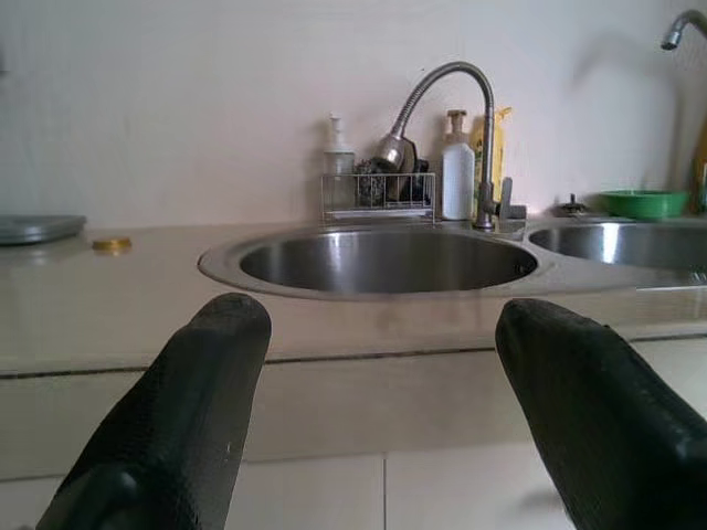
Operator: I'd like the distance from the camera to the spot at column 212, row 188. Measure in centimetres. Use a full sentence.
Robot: The depth of the spot at column 212, row 188 is 80.5 cm.
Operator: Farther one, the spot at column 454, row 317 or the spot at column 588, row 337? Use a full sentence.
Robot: For the spot at column 454, row 317 versus the spot at column 588, row 337, the deeper object is the spot at column 454, row 317.
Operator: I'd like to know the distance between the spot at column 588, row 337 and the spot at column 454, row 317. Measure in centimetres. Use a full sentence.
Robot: Going straight from the spot at column 588, row 337 to the spot at column 454, row 317 covers 24.5 cm.
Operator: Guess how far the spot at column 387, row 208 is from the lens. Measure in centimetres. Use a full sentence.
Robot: The scene depth at the spot at column 387, row 208 is 77.0 cm.
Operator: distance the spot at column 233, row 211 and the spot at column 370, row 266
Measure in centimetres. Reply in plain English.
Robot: Straight-line distance, the spot at column 233, row 211 to the spot at column 370, row 266: 27.5 cm.
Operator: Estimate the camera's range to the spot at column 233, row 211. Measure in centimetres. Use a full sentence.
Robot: From where the picture was taken, the spot at column 233, row 211 is about 81.5 cm away.
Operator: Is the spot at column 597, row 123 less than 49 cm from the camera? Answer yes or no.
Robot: no
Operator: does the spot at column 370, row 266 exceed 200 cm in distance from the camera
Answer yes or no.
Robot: no
